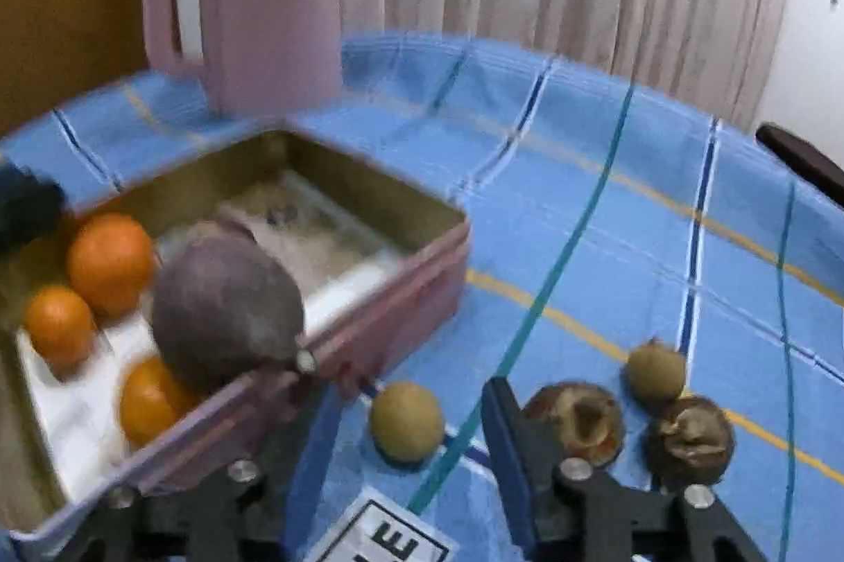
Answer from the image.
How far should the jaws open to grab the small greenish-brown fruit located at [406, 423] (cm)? 2.5 centimeters
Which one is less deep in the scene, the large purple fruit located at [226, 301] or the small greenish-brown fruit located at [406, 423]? The large purple fruit
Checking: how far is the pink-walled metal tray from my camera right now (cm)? 14.6 centimeters
